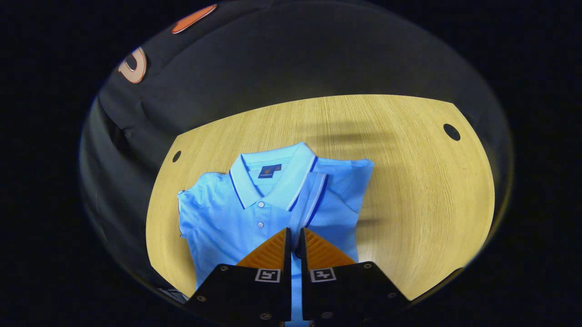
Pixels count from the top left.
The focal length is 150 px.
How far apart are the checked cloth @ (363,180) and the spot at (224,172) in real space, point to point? not in this picture
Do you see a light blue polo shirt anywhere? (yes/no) yes
